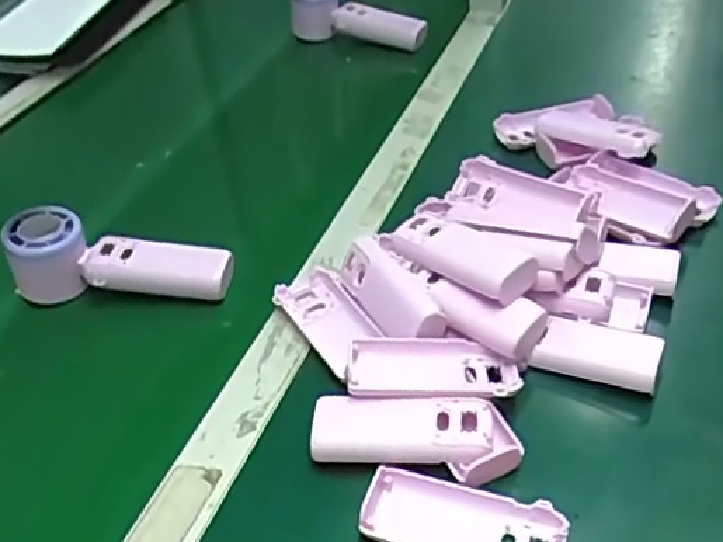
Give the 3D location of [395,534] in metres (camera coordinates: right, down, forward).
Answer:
(0.018, 0.140, 0.417)

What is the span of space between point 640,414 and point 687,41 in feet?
1.705

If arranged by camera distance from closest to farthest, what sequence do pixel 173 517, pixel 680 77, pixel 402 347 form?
pixel 173 517 → pixel 402 347 → pixel 680 77

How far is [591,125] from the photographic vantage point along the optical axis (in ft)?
2.200

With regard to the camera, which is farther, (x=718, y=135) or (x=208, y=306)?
(x=718, y=135)

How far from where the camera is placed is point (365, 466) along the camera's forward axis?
455 mm

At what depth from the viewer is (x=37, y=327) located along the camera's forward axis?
60.3cm

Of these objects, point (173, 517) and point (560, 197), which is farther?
point (560, 197)

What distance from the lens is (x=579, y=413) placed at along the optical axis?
1.584ft

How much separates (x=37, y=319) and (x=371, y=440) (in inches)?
11.77

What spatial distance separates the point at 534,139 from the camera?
69.6cm

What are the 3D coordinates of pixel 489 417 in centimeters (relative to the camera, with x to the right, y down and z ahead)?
(7.5, 8.6, 45.5)

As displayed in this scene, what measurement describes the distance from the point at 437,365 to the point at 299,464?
104mm

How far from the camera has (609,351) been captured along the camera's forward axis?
1.611 feet

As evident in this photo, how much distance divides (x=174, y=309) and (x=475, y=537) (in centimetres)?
30.1

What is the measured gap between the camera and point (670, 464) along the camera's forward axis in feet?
1.526

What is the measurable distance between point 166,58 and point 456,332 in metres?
0.759

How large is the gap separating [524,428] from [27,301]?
0.381m

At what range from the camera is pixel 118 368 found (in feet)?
2.027

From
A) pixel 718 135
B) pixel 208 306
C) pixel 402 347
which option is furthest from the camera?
pixel 718 135

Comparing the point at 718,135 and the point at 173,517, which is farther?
the point at 718,135

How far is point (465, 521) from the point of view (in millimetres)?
425

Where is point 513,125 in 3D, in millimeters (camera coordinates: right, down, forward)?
(140, -134, 715)
